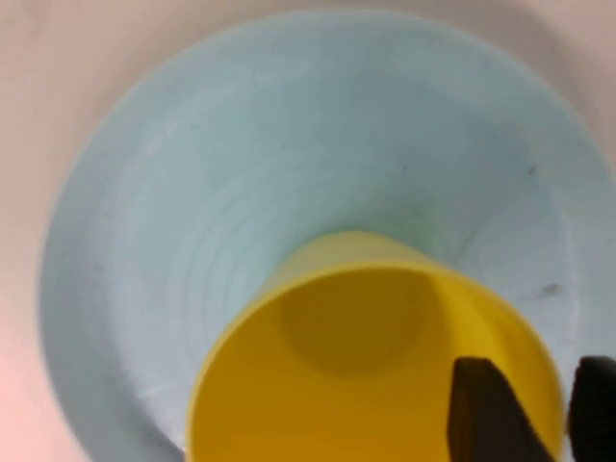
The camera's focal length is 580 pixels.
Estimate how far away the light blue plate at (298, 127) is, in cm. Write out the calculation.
Actual span ≈ 19.9 cm
Opposite edges: (42, 273), (604, 166)
Apparent span = √((604 − 42)² + (273 − 166)²) = 572 px
Distance from the camera = focal length × actual span ÷ apparent span = 580 × 19.9 ÷ 572 = 20.2 cm
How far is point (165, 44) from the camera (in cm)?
20.0
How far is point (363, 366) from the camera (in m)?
0.210
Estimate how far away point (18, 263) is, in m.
0.214
